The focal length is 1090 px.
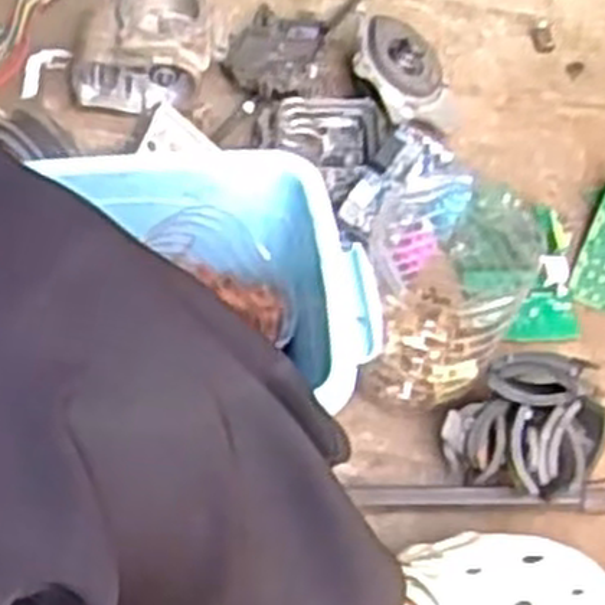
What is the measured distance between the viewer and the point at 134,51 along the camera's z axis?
0.900 metres

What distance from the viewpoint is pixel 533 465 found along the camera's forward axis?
735mm

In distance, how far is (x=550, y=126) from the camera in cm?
94.4

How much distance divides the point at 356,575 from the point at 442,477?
29.0 centimetres

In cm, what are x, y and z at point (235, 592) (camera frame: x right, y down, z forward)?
(-2.7, 11.6, 43.3)

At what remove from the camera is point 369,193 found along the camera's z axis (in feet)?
2.835

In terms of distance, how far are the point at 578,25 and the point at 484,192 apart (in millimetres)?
209

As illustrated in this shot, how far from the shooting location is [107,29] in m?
0.906

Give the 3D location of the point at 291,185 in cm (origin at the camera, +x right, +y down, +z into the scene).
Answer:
(-0.9, -7.6, 71.4)

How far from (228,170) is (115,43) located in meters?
0.235

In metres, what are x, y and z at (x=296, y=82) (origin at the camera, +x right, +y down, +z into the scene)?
(-0.008, -0.183, 0.923)

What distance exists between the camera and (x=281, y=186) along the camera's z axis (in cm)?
71.9

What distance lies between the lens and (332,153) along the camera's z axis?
0.895 metres

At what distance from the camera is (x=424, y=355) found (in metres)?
0.748

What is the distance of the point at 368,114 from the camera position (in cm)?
90.9
